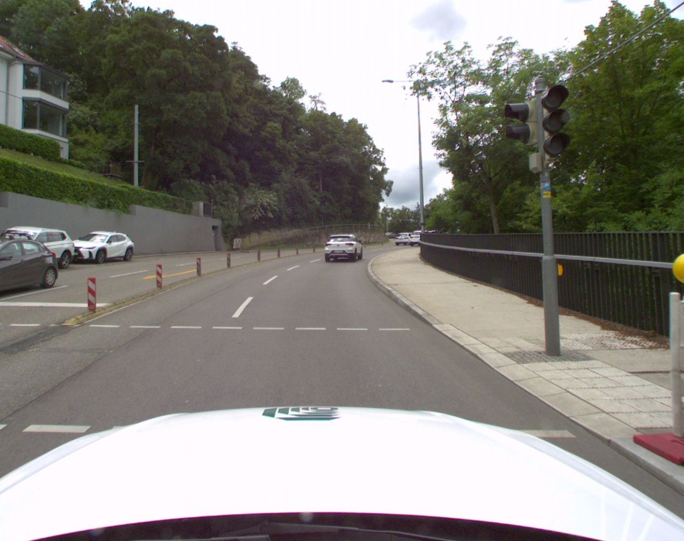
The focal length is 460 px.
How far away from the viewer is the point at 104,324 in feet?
25.4

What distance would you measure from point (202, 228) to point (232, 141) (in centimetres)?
1577

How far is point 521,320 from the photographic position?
8167mm

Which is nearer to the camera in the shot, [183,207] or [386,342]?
[386,342]

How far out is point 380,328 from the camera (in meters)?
7.84

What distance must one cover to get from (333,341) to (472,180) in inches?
814

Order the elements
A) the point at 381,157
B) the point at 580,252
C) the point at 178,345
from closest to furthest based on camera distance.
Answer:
the point at 178,345
the point at 580,252
the point at 381,157

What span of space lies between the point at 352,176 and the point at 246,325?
2403 inches

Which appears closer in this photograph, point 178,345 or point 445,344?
point 178,345

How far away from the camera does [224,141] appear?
4885 cm

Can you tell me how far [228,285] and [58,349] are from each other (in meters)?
8.01

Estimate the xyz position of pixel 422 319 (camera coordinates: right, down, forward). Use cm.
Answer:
(143, 86, 872)

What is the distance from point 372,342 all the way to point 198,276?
11.0 m

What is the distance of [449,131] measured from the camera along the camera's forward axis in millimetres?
20863

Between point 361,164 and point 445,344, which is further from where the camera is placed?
point 361,164

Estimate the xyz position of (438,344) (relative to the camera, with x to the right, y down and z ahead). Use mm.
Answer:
(1313, 1003, 6763)

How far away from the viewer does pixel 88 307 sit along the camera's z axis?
950 cm

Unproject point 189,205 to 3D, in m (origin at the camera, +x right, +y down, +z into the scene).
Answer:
(-12.93, -5.33, 37.41)

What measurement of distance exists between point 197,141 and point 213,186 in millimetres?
6055

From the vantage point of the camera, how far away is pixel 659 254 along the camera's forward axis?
683 cm

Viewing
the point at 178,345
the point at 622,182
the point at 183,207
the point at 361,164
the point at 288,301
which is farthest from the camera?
the point at 361,164

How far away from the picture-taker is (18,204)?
63.0ft

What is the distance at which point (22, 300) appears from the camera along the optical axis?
10266 millimetres
